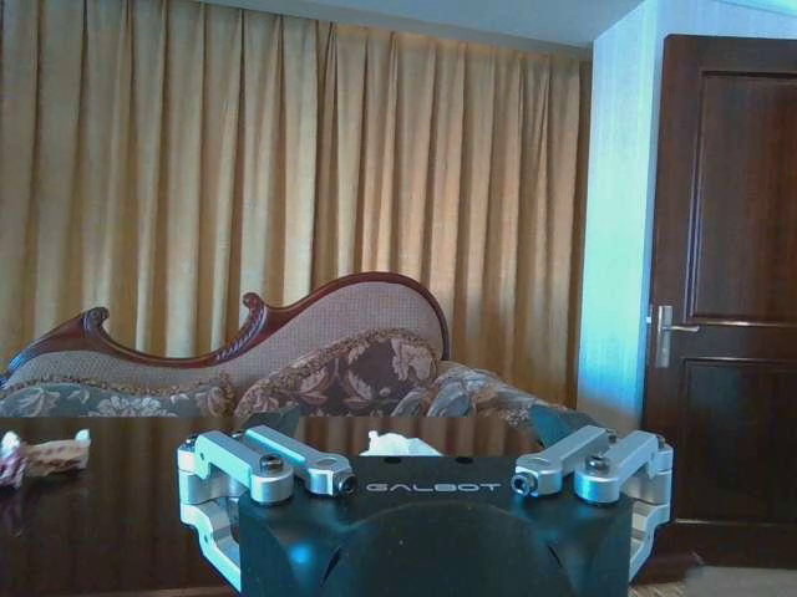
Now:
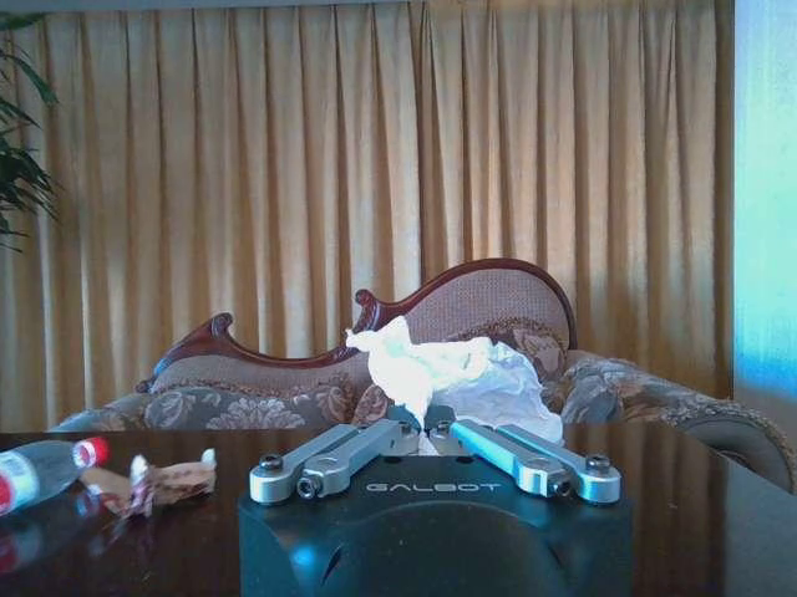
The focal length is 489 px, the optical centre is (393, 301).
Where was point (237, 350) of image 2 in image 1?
[111, 346]
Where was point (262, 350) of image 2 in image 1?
[139, 347]
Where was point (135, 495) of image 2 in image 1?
[5, 467]
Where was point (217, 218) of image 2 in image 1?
[98, 207]
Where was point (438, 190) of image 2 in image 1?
[333, 203]
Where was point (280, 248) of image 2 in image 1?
[167, 244]
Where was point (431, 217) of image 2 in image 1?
[324, 227]
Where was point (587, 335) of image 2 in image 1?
[461, 348]
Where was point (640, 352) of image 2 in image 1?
[506, 365]
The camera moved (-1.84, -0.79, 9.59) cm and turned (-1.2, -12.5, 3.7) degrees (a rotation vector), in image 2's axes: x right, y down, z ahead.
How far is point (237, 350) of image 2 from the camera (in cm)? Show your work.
Match in image 1: (111, 346)
Lens distortion: small
With the camera's turn undone = (111, 346) rotated by (1.2, 12.5, -3.7) degrees = (242, 345)
Parallax in x = 242 - 237 = 5 px, too small to triangulate
Depth: about 190.7 cm
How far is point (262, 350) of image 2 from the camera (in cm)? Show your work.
Match in image 1: (139, 347)
Lens distortion: small
With the camera's turn undone = (139, 347) rotated by (1.2, 12.5, -3.7) degrees = (266, 345)
Parallax in y = 345 - 350 = -5 px, too small to triangulate
Depth: about 239.7 cm
